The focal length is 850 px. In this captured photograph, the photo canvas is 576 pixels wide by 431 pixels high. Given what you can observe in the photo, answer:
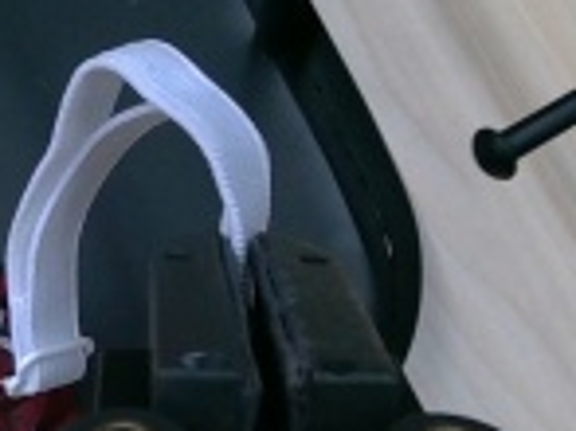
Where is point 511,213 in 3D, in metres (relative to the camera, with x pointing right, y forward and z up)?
(0.080, 0.330, 0.000)

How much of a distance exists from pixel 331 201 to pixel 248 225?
0.655 feet

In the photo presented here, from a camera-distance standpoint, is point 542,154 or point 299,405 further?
point 542,154

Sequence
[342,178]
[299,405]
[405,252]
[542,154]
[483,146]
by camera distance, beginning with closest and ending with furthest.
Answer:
1. [299,405]
2. [483,146]
3. [405,252]
4. [342,178]
5. [542,154]

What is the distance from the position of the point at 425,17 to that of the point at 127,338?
0.173m

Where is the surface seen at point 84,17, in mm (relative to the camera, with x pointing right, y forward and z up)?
(-78, 319, 76)

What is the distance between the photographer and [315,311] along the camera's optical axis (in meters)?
0.087

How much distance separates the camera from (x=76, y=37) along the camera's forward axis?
0.316 meters

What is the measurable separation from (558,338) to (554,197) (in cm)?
5.3

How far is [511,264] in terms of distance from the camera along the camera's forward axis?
32.4cm

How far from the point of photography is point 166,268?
0.319 ft

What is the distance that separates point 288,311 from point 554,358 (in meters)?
0.250

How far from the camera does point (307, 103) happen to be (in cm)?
32.3

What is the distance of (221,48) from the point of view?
1.068 feet

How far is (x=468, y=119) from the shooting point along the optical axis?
339 millimetres

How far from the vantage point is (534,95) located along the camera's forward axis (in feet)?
1.138

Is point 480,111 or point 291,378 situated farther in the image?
point 480,111

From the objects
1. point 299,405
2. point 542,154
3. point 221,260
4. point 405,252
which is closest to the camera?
point 299,405

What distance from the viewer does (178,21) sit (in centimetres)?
32.5

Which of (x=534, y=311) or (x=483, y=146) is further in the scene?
(x=534, y=311)

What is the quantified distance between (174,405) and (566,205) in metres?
0.283

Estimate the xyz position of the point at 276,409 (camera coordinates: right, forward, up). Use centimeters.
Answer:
(-0.1, 8.2, -1.9)

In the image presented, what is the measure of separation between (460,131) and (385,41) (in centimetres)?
4.5
